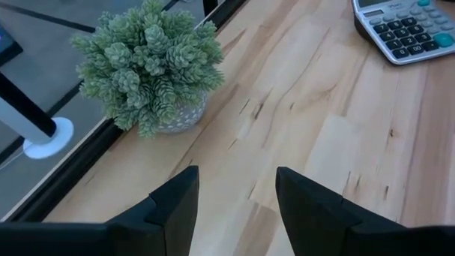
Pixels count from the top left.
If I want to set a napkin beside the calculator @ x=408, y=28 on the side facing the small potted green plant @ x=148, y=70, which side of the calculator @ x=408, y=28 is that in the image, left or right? left
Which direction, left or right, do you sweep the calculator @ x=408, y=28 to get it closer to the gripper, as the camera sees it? left
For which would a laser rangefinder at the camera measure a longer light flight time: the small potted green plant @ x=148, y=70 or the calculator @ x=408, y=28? the calculator
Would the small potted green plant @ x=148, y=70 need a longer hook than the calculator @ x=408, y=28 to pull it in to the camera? no
